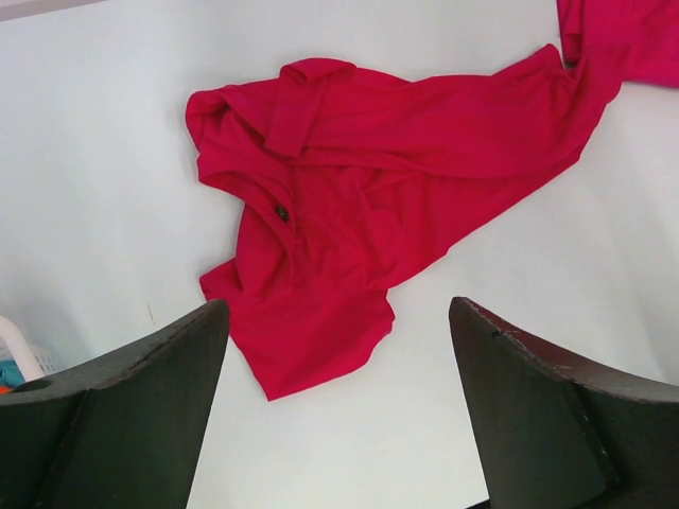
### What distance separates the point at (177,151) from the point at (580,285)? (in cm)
51.0

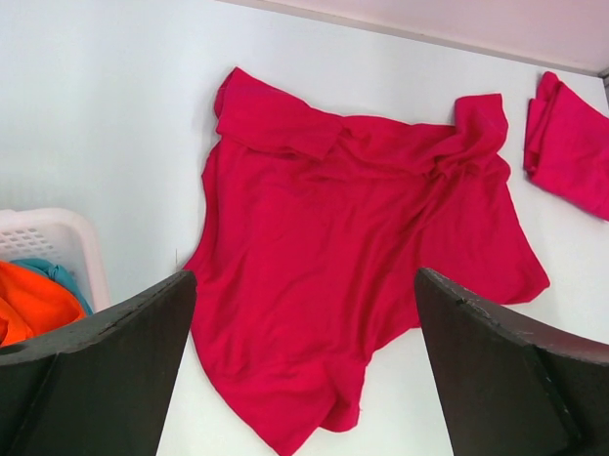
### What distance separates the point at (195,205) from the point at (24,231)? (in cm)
18.7

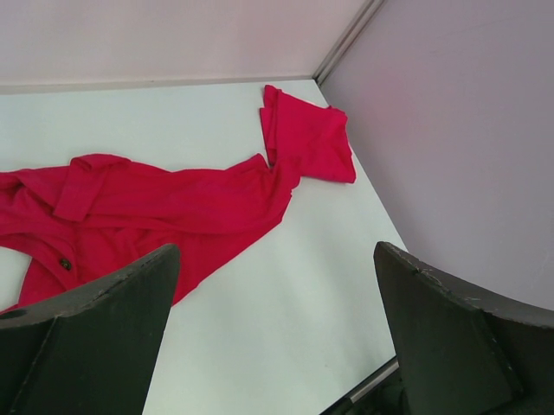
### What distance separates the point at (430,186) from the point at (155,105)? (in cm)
63.7

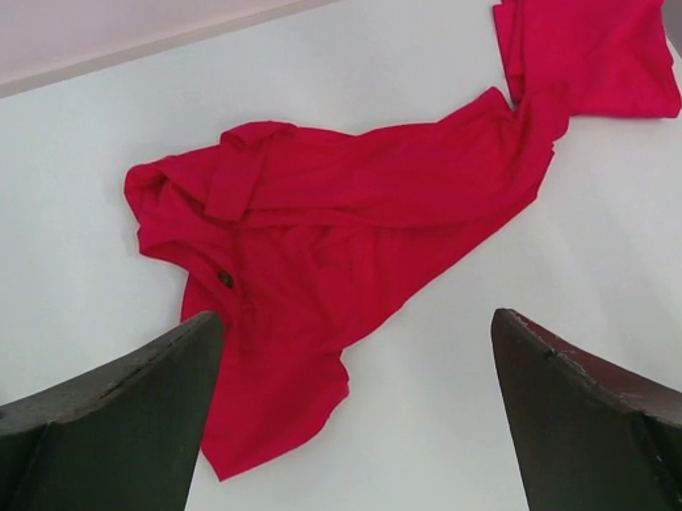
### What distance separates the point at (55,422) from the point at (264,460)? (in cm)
48.8

